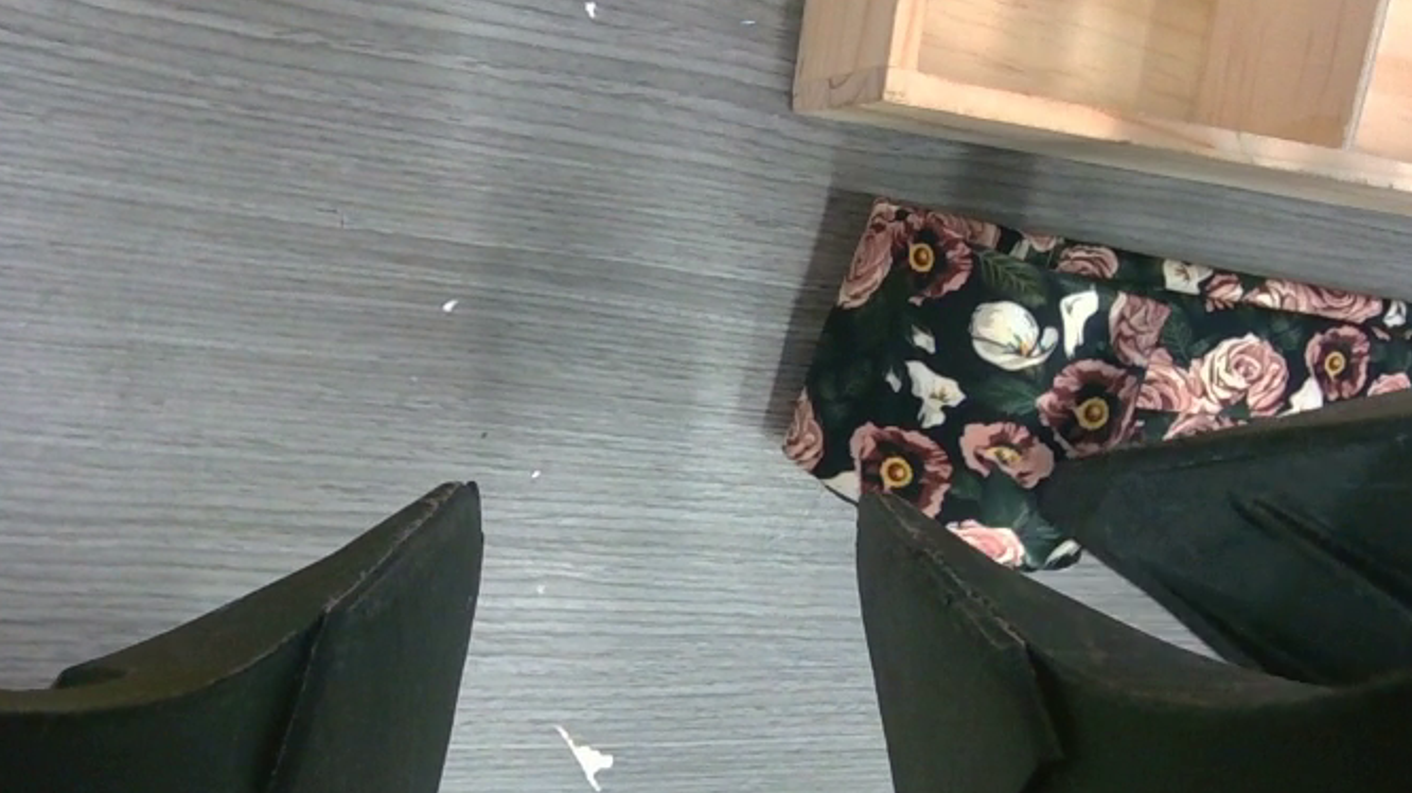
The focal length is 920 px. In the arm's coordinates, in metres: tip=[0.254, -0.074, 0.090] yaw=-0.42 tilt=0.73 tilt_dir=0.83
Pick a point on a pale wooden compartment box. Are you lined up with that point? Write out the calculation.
Pale wooden compartment box: at (1300, 41)
Where the gripper would land if it went straight down: (583, 413)
Error right in the image ~ 0.165 m
Error up in the image ~ 0.088 m
Image right, in the arm's axes = (cos(yaw), sin(yaw)) = (cos(-0.42), sin(-0.42)) = (0.913, -0.408)
Image up, in the arm's axes = (-sin(yaw), cos(yaw)) = (0.408, 0.913)
Move = error right * image right + error up * image up = 0.165 * (0.913, -0.408) + 0.088 * (0.408, 0.913) = (0.187, 0.013) m
Goal = tip + move = (0.254, -0.074) + (0.187, 0.013) = (0.441, -0.061) m
Length of the move = sqrt(0.187**2 + 0.013**2) = 0.187 m
Lined up (within 0.02 m)? 0.187 >= 0.02, so no
